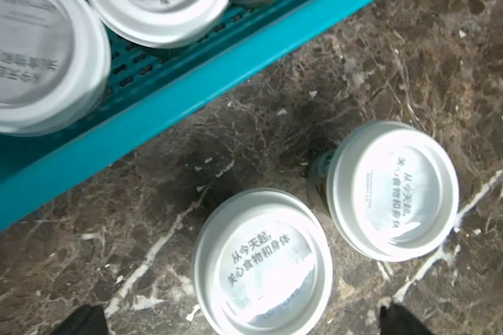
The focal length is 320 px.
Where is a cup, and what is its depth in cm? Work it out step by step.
Pixel: (382, 184)
Edge pixels: (342, 234), (440, 145)
Size in pixels = sqrt((440 - 342)**2 + (234 - 145)**2) = 132 px
True size ~ 6.9 cm
Depth = focal length * true size / size in pixels = 320 * 6.9 / 132 = 16.7 cm
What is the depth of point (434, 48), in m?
0.271
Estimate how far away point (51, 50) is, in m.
0.145
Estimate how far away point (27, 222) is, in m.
0.205
